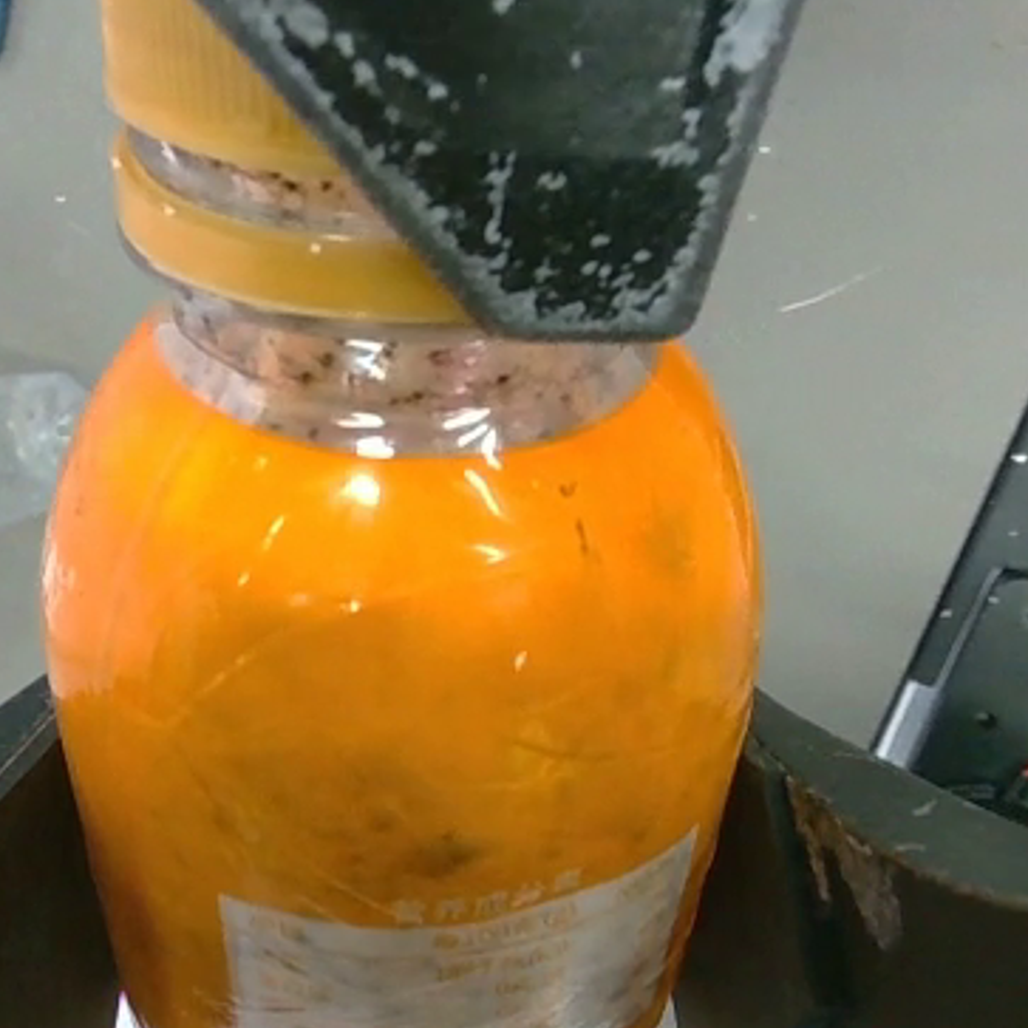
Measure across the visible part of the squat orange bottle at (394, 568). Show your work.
Actual span ~ 5.5 cm
Opposite edges: (49, 538), (757, 601)
Span in pixels = sqrt((757 - 49)**2 + (601 - 538)**2) = 711 px
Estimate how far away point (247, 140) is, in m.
0.062
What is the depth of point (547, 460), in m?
0.073
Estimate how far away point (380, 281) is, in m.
0.064
